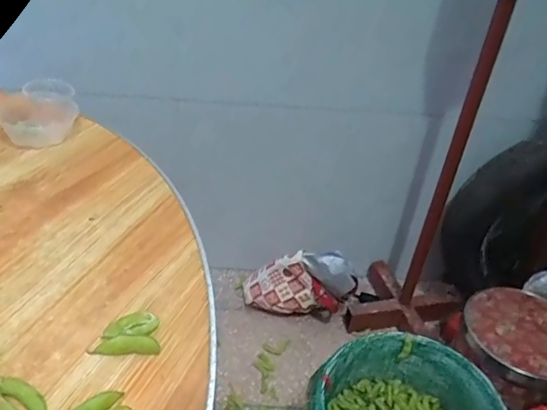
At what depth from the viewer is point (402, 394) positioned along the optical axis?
954 millimetres

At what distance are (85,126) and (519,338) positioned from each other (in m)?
0.963

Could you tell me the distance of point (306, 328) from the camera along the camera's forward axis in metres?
1.402

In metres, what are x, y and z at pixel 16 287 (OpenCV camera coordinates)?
(-0.241, 0.078, 0.440)

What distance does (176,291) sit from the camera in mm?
449

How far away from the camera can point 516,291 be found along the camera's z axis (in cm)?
113.9

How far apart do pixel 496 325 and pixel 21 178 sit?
973mm

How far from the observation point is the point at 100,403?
0.340m

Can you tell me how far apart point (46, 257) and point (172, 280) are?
0.437 feet

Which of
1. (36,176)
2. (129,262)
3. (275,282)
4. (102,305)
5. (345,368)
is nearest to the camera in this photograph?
(102,305)

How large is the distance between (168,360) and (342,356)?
0.585m

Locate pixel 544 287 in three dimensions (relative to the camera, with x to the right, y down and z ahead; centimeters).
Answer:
(65.4, 19.9, 116.3)

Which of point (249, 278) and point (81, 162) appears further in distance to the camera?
point (249, 278)

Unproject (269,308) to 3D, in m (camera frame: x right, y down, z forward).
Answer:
(-0.012, 0.301, 1.376)

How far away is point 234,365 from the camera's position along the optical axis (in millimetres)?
1267

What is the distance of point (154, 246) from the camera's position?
500 mm

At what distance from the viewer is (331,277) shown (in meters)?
1.296

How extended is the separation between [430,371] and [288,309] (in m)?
0.511

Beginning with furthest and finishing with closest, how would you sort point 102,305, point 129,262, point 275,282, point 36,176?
point 275,282 > point 36,176 > point 129,262 > point 102,305

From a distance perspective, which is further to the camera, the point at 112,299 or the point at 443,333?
the point at 443,333

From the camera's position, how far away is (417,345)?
90.6 cm

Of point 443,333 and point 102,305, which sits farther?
point 443,333

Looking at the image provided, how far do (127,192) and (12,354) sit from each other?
0.818ft
